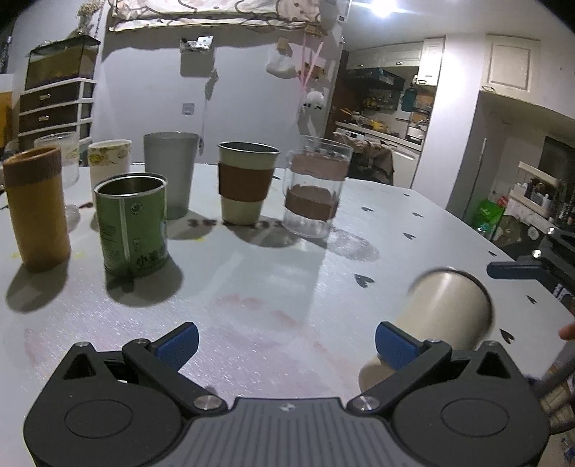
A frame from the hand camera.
the beige metal-rimmed cup at (246, 166) width (real):
68 millimetres.
the grey tumbler depth:
289 millimetres.
